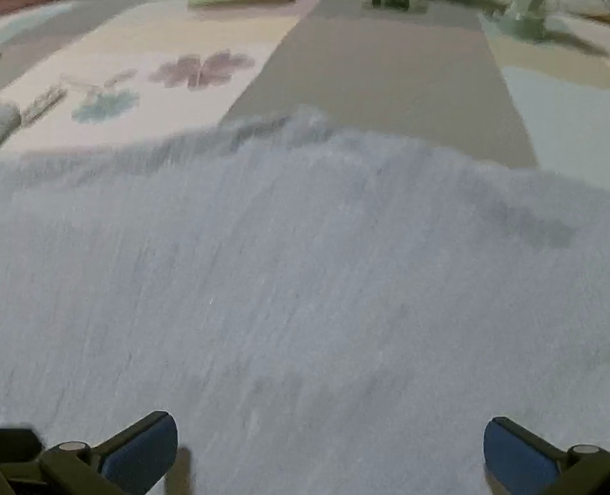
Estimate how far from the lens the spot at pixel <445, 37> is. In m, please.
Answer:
Roughly 0.535 metres.
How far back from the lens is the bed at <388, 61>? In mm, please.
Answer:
Somewhere near 459 millimetres.
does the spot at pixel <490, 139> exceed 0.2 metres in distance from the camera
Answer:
yes
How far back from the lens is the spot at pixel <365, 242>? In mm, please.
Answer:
About 240 millimetres.
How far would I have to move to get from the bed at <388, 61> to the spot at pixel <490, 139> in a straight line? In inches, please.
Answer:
I get 6.8 inches.
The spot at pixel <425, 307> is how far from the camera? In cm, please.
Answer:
That's 20.6 centimetres.
